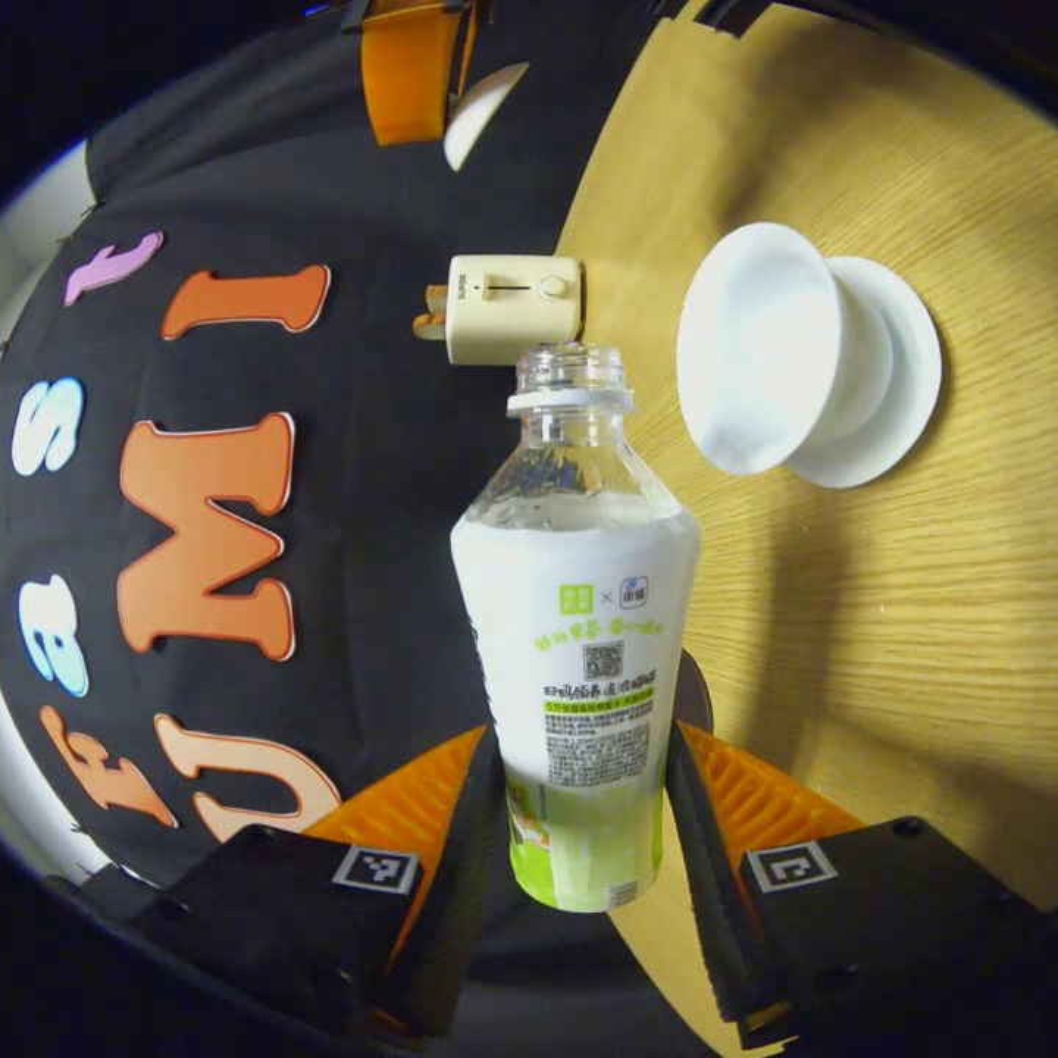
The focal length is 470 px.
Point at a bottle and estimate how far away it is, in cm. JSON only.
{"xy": [572, 534], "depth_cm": 8.6}
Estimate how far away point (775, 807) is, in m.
0.085
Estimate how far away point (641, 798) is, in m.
0.110
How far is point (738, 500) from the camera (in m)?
0.202
